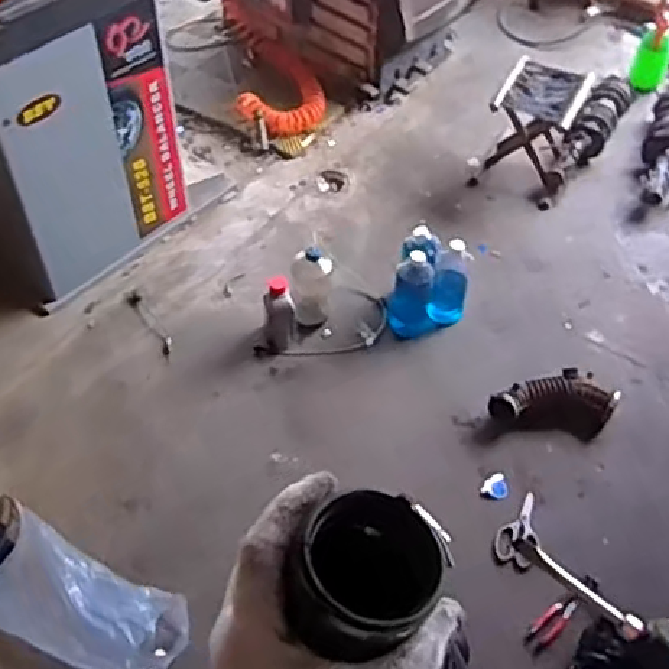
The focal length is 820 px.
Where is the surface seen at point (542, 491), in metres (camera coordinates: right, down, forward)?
(0.482, 0.365, 1.891)

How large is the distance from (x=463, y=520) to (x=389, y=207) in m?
0.995

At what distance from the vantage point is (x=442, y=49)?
2.799 metres

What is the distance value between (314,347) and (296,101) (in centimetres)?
93.2

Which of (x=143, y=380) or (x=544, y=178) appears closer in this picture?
(x=143, y=380)

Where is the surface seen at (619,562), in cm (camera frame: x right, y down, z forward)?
(64.0, 51.3, 182.6)

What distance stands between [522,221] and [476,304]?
39.7 cm

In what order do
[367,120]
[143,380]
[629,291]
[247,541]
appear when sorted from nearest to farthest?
[247,541]
[143,380]
[629,291]
[367,120]

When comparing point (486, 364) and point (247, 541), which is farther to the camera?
point (486, 364)

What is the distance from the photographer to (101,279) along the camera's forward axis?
232.7 cm

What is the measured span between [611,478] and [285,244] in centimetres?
106.7

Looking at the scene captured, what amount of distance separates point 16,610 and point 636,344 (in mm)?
1612

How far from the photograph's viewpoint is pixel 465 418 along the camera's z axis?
1.955 meters

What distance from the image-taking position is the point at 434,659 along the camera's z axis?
39.1 centimetres

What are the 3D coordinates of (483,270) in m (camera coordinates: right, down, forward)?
(0.395, -0.168, 2.190)

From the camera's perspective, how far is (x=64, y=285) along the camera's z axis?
216.7 cm

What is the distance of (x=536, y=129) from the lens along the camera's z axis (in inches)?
96.43

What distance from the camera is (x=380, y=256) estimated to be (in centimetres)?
238.9

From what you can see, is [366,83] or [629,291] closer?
[629,291]

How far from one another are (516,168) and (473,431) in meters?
0.909

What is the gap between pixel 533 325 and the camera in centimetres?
217.4

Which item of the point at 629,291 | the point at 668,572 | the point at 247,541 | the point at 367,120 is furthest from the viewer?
the point at 367,120

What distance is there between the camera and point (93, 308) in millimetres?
2219
